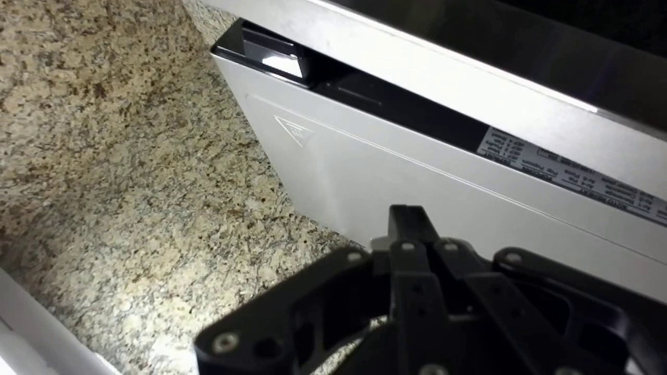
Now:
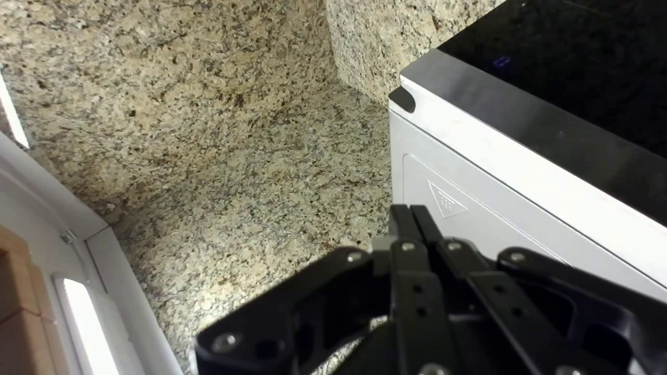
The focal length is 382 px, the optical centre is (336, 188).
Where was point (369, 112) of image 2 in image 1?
hidden
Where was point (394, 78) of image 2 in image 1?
hidden
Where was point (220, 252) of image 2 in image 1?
[126, 251]
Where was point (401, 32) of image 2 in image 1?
out of view
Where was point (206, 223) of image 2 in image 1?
[103, 227]
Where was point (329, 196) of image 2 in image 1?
[224, 164]
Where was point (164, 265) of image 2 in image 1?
[69, 282]
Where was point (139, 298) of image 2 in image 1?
[50, 323]
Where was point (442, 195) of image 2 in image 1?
[290, 126]
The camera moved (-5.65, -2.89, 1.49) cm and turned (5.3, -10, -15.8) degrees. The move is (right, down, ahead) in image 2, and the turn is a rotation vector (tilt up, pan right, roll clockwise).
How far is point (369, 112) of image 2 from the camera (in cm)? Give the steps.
Match in image 1: hidden, so can't triangulate
Estimated depth ≈ 82.2 cm
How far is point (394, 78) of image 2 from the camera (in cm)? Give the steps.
Match in image 1: hidden, so can't triangulate
Estimated depth ≈ 74.2 cm
